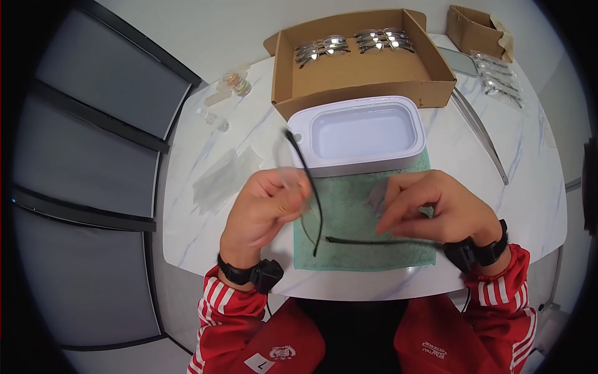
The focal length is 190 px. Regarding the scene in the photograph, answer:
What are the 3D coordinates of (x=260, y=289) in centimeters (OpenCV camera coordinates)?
(-7.2, 16.6, 27.4)

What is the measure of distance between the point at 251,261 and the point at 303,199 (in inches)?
5.45

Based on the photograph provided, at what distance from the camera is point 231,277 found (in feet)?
0.84

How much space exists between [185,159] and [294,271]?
454 mm

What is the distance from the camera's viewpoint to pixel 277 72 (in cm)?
38.5

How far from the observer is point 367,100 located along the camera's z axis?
268 mm

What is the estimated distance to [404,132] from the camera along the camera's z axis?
10.51 inches

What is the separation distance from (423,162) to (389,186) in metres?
0.14

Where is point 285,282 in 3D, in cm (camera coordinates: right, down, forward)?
(-3.6, 17.8, 32.4)

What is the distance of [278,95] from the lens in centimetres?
38.0

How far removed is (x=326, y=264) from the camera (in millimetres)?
306

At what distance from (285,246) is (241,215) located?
0.16 meters

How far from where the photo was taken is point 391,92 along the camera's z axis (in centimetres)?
25.6

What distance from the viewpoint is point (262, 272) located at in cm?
25.6

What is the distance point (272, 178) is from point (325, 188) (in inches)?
5.22

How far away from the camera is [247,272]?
0.26 m

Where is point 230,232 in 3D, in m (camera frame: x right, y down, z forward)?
(-0.092, 0.056, 0.220)
